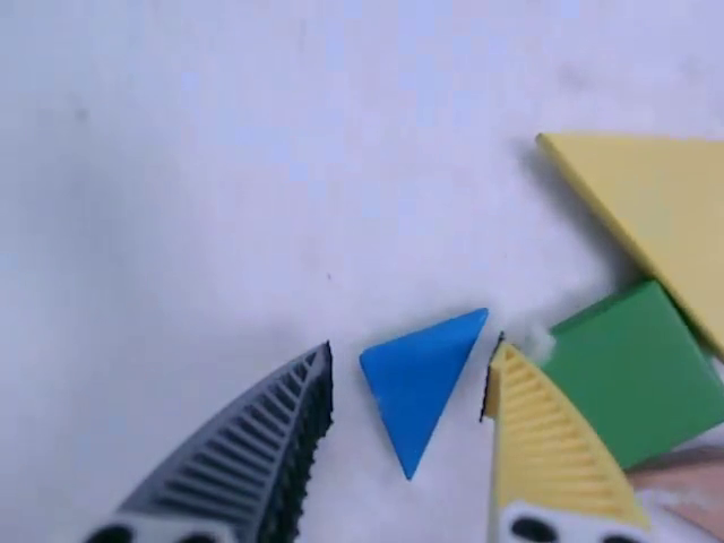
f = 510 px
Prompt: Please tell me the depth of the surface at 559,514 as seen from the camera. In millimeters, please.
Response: 78 millimeters

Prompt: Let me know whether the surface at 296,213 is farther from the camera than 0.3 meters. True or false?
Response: false

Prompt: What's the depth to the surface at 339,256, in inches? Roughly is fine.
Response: 5 inches

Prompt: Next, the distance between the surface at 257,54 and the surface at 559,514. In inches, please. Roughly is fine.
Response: 5 inches

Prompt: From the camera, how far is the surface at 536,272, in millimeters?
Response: 128 millimeters

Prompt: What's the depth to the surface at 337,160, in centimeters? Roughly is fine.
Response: 14 centimeters

